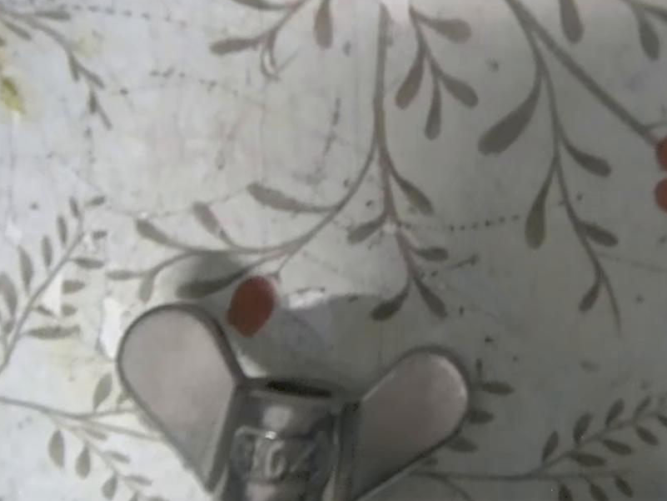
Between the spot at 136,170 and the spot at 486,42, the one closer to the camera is the spot at 486,42.
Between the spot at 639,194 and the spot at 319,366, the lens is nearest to the spot at 639,194.
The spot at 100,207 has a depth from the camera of 4.3 inches.
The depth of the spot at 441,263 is 3.7 inches.
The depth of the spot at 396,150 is 3.6 inches.
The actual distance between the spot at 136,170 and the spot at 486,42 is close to 2.4 inches.
